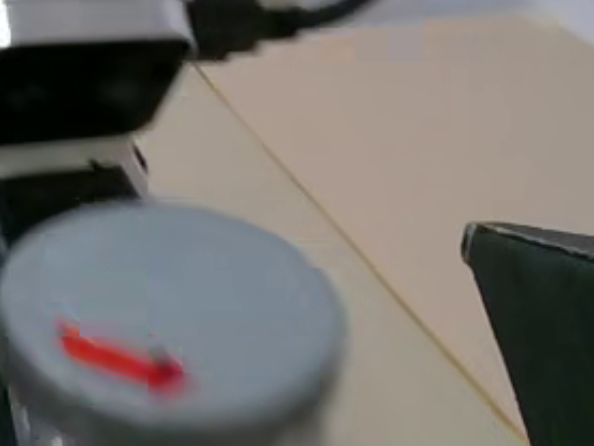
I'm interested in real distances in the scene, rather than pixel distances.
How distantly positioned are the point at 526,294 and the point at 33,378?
0.06m

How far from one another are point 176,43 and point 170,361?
7.5cm

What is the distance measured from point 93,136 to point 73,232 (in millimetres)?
60

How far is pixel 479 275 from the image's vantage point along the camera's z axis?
0.11 meters

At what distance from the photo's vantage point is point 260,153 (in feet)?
1.89

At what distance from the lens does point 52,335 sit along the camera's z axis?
0.10m

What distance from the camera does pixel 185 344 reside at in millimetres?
106

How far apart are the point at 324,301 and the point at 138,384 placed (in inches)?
1.17

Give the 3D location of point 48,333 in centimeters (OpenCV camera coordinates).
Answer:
(-3.1, 1.4, 10.3)

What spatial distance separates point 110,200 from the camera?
0.609ft

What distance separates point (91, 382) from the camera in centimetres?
9.9

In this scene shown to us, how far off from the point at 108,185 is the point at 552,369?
11.8 centimetres

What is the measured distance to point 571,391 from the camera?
3.55 inches

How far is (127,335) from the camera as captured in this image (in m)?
0.10

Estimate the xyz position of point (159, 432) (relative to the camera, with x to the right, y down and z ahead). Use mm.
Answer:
(-16, 24, 98)

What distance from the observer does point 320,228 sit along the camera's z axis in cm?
51.2

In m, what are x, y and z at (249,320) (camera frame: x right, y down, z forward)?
(-0.006, 0.013, 0.113)

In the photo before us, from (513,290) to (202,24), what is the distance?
0.10 m
